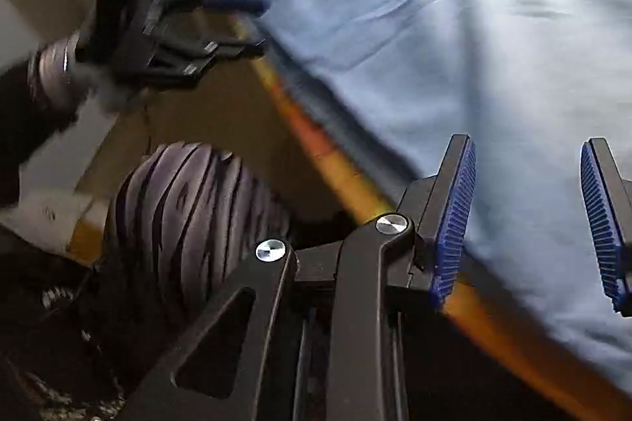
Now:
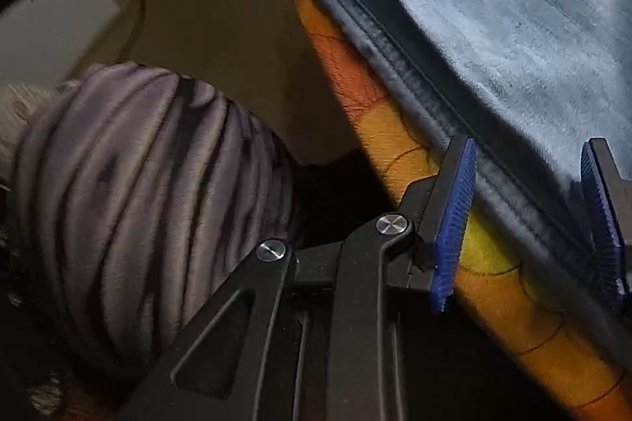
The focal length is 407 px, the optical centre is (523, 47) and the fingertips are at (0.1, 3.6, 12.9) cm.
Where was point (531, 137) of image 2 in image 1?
[414, 157]
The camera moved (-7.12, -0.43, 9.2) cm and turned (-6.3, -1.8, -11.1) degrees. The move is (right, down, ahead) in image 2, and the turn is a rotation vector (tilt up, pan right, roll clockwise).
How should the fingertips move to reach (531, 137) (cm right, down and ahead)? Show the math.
In image 1: (414, 157)
Lens distortion: too large to triangulate
Depth by eye ~ 12.8 cm
Right of the camera = (x - centre x) * depth / focal length = (531 - 523) * 12.8 / 407 = 0.3 cm
Down from the camera = (y - centre y) * depth / focal length = (137 - 47) * 12.8 / 407 = 2.8 cm
Offset = (right, down, depth) - fingertips = (0.3, 2.8, 12.8) - (0.1, 3.6, 12.9) = (0.2, -0.8, -0.1) cm
Between the fingers? yes
